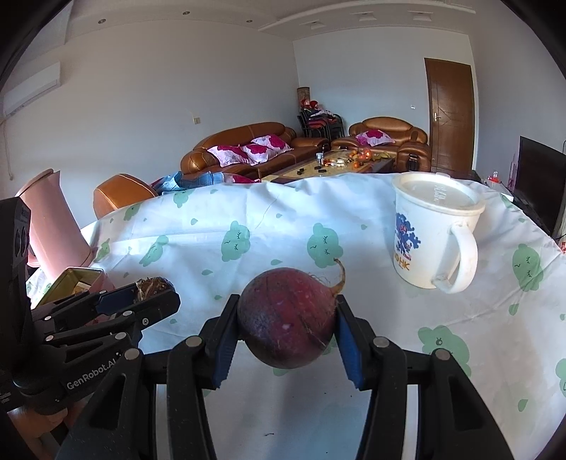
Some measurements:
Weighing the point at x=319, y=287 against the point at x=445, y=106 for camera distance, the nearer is the point at x=319, y=287.
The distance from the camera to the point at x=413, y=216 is 16.0 centimetres.
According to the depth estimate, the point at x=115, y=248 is 33.4 centimetres from the camera.
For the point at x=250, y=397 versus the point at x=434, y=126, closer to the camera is the point at x=250, y=397.
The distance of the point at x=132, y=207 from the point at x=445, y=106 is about 427.5 centimetres.
